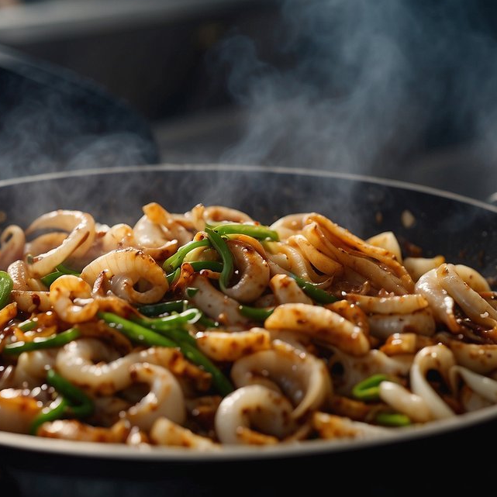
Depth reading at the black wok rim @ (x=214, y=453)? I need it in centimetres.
Roughly 46.1 centimetres.
